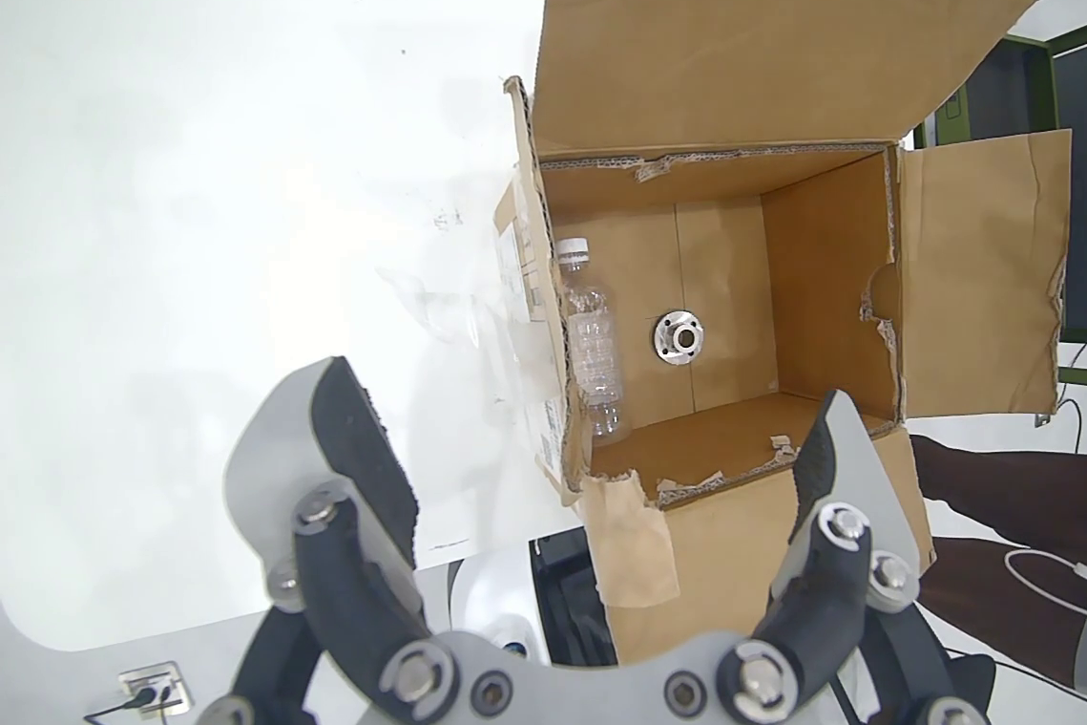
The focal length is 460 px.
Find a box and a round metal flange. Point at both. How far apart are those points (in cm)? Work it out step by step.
Box: at (727, 93), depth ≈ 25.4 cm
Round metal flange: at (676, 334), depth ≈ 46.9 cm
Difference in the image plane ≈ 12.0 cm
Depth difference = 46.9 - 25.4 = 21.5 cm
Straight-line distance = sqrt(difference in the image plane^2 + depth difference^2) = sqrt(12.0^2 + 21.5^2) = 24.6 cm
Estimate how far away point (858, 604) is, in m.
0.068
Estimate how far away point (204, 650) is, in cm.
88.3
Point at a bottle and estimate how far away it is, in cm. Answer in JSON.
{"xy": [592, 324], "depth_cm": 41.2}
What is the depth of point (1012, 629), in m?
0.712
